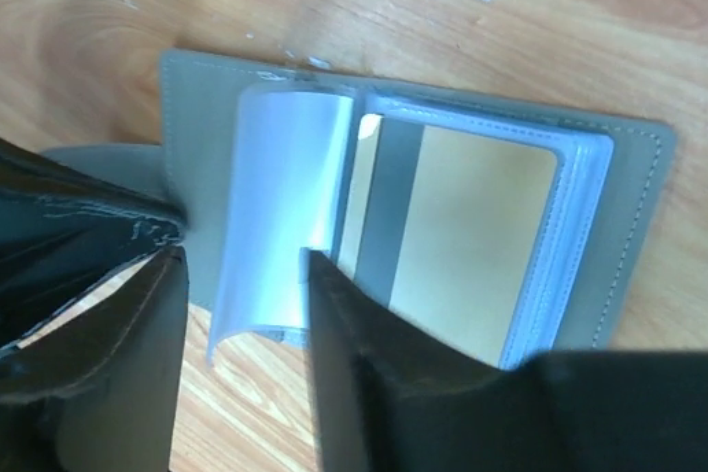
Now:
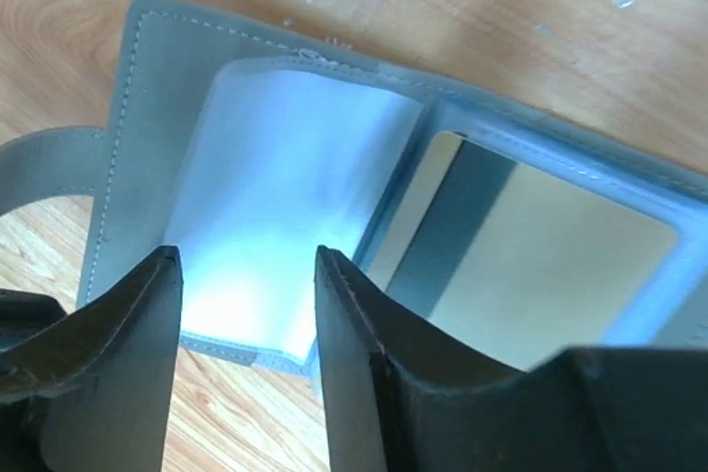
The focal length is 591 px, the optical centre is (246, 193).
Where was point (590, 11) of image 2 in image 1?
[463, 5]
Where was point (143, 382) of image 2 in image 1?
on the gripper
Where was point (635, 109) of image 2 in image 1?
[509, 77]
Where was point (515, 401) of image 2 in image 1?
on the gripper
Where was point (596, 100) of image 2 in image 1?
[479, 73]
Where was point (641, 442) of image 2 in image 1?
on the gripper
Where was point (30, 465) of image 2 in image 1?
on the gripper
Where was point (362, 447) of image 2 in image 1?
on the gripper
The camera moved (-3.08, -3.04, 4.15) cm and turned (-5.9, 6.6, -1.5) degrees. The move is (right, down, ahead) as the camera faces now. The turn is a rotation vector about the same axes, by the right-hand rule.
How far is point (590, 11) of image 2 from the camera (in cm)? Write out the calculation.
Match in image 1: (463, 5)
Lens distortion: small
Without the rotation = (463, 5) rotated by (5.9, -6.6, 1.5) degrees = (401, -51)
Parallax in x = 401 - 590 = -189 px
Pixels from centre = 401 - 246 = 155 px
Depth = (focal length * move right - pixels from centre * move ahead) / parallax = (591 * (-3.08) - 155 * 4.15) / (-189) = (-1820.28 - 643.25) / (-189) = -2463.53 / (-189) = 13.0 cm
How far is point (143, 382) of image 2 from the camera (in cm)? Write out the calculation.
Match in image 1: it moves with the camera, so can't triangulate
Depth by eye ≈ 9.4 cm
